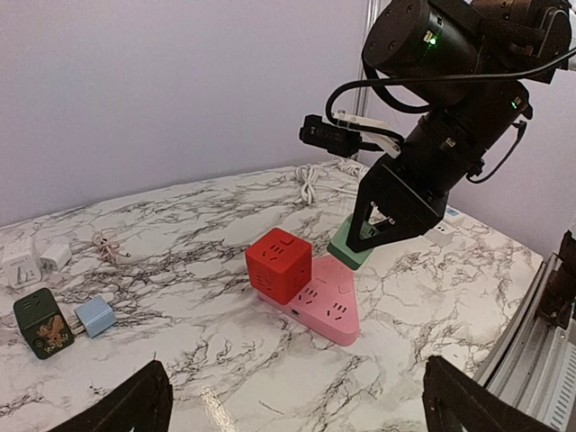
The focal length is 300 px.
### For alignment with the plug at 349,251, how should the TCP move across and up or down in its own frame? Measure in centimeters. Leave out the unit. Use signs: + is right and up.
5.4, -6.5

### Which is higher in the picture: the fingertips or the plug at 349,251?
the plug at 349,251

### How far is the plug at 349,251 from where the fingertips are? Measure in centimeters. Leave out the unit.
21.7

